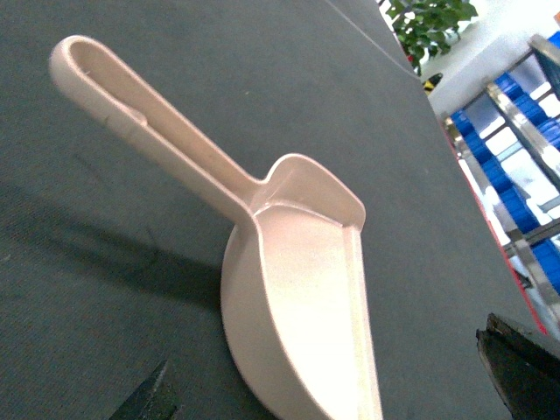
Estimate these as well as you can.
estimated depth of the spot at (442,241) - 62 cm
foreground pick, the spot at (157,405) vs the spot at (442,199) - the spot at (157,405)
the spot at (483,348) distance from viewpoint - 10 cm
